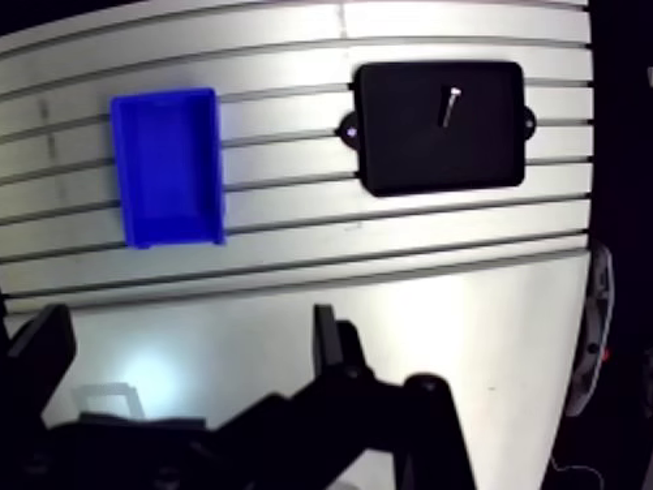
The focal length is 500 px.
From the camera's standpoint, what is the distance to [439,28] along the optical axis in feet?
1.706

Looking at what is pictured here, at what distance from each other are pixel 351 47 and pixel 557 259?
0.383m

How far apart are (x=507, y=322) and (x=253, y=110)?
428 mm

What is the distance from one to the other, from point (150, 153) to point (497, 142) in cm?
40.1

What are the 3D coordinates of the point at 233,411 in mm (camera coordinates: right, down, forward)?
(-121, 222, 633)

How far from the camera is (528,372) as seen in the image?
2.225 ft

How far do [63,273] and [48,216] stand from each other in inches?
2.86

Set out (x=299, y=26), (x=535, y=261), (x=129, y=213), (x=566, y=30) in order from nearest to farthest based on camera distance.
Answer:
1. (x=129, y=213)
2. (x=299, y=26)
3. (x=566, y=30)
4. (x=535, y=261)

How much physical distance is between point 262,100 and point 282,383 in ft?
1.150

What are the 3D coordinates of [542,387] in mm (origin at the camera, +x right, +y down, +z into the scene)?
(336, 214, 693)

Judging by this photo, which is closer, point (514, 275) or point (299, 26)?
point (299, 26)

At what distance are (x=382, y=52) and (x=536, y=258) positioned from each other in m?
0.331

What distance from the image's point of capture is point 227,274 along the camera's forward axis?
1.917ft

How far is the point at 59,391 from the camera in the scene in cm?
58.9

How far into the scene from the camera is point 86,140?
1.665ft

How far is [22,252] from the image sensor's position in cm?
53.5

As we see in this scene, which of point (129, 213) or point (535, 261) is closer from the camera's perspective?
point (129, 213)

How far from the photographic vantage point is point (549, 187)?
60.1cm

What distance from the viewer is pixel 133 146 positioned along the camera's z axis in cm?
49.6

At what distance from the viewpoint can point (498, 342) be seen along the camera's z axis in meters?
0.653

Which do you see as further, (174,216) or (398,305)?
(398,305)

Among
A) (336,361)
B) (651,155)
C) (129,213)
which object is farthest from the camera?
(651,155)

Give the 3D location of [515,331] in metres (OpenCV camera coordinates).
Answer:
(0.264, 0.118, 0.651)
